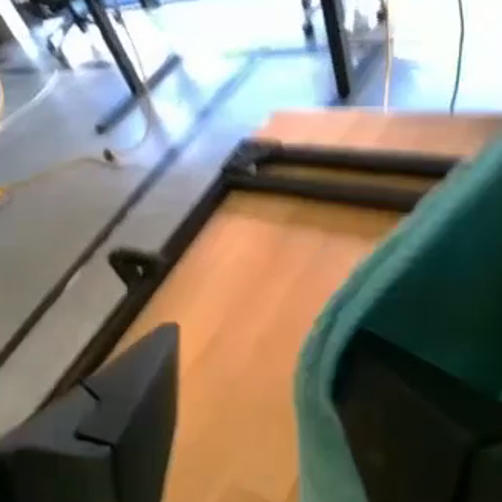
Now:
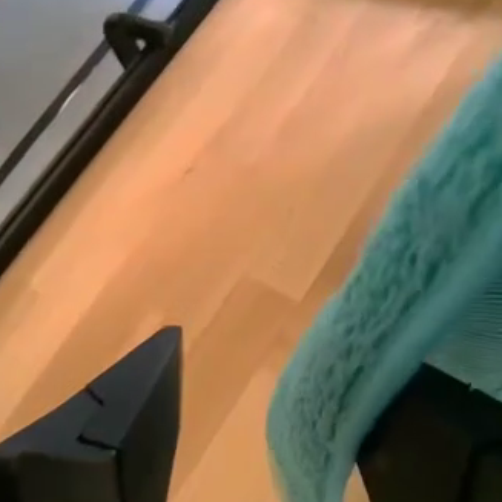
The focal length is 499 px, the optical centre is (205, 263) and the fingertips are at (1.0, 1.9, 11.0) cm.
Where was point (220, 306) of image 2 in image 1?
out of view
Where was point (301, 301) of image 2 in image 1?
out of view
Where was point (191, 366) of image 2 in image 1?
out of view
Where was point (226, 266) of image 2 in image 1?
[216, 474]
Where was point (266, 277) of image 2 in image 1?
[251, 486]
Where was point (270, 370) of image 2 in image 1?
out of view
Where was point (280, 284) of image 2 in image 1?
[264, 493]
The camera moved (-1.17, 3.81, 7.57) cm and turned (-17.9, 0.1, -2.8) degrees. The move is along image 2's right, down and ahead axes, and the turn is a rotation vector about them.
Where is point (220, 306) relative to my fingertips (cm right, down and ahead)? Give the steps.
In image 1: out of view, so can't triangulate
Depth by eye ≈ 35.4 cm
Right of the camera = (x − centre x) × depth ÷ focal length = (220 − 205) × 35.4 ÷ 499 = 1.1 cm
Down from the camera = (y − centre y) × depth ÷ focal length = (306 − 263) × 35.4 ÷ 499 = 3.1 cm
Offset = (right, down, depth) − fingertips = (1.1, 3.1, 35.4) − (1.0, 1.9, 11.0) = (0.1, 1.2, 24.4) cm
Would the fingertips close on that exact spot? no
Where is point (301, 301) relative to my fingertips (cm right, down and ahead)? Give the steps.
In image 1: out of view, so can't triangulate
Depth by eye ≈ 33.5 cm
Right of the camera = (x − centre x) × depth ÷ focal length = (301 − 205) × 33.5 ÷ 499 = 6.4 cm
Down from the camera = (y − centre y) × depth ÷ focal length = (301 − 263) × 33.5 ÷ 499 = 2.6 cm
Offset = (right, down, depth) − fingertips = (6.4, 2.6, 33.5) − (1.0, 1.9, 11.0) = (5.4, 0.7, 22.5) cm
Would the fingertips close on that exact spot? no
